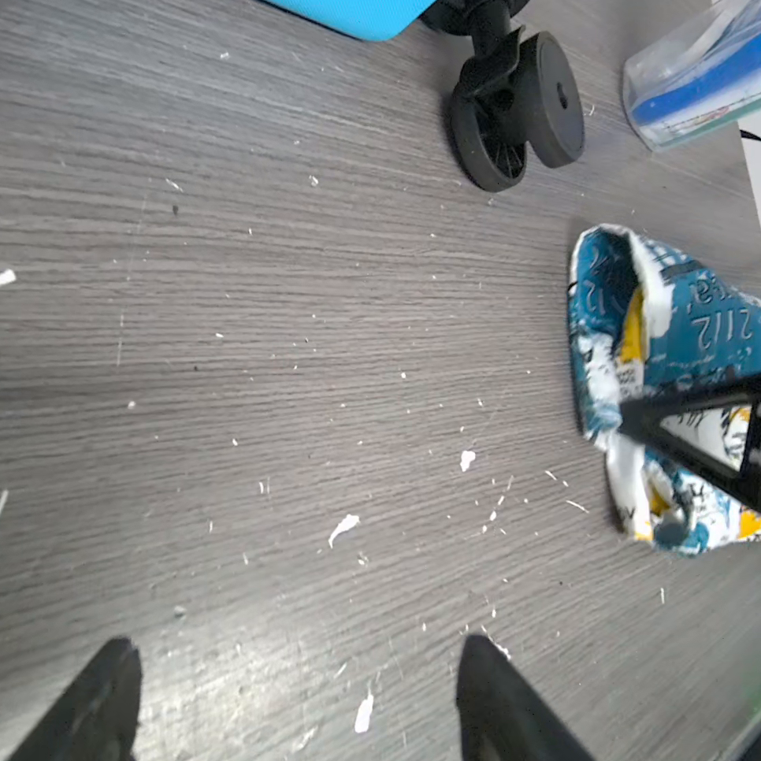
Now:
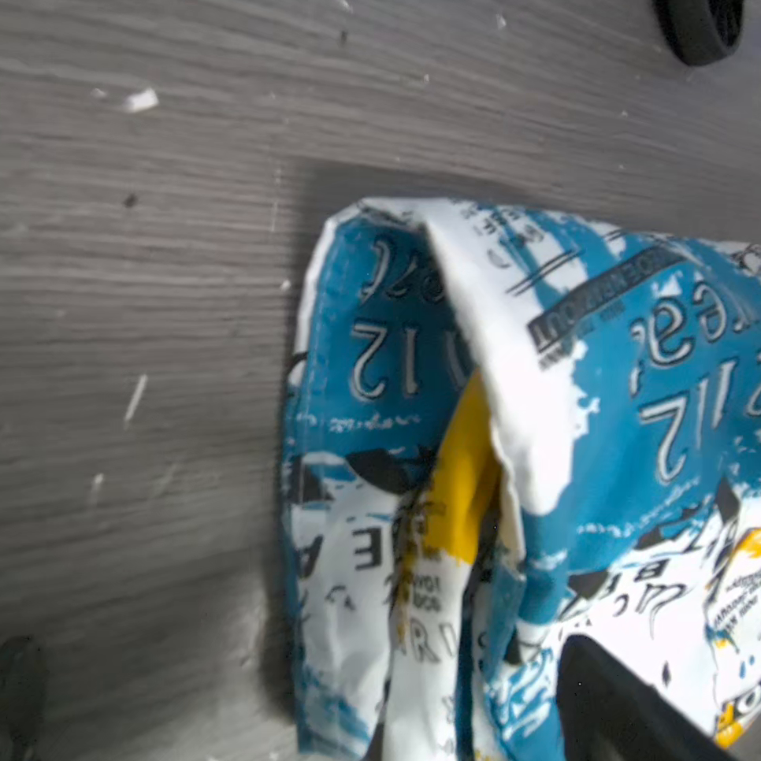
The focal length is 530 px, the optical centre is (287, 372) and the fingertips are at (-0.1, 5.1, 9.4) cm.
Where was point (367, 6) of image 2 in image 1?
[195, 185]
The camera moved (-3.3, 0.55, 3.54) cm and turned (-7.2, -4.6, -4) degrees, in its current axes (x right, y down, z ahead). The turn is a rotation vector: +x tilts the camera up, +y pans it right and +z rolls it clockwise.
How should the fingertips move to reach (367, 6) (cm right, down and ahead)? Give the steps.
In image 1: (195, 185)
Lens distortion: small
With the camera's turn undone = (195, 185) rotated by (7.2, 4.6, 4) degrees = (251, 104)
Disparity in x = 251 − 367 = -116 px
Pixels from centre = 251 − 287 = -36 px
Depth = (focal length × move right − pixels from centre × move ahead) ÷ disparity = (530 × (-3.3) − (-36) × 3.54) ÷ (-116) = (-1749 − (-127.44)) ÷ (-116) = -1621.56 ÷ (-116) = 14.0 cm
Right of the camera ≈ 2.1 cm
Down from the camera ≈ -9.0 cm
From the fingertips = (right, down, depth) − fingertips = (2.1, -9.0, 14.0) − (-0.1, 5.1, 9.4) = (2.2, -14.1, 4.6) cm
Would closing now pinch that exact spot? no
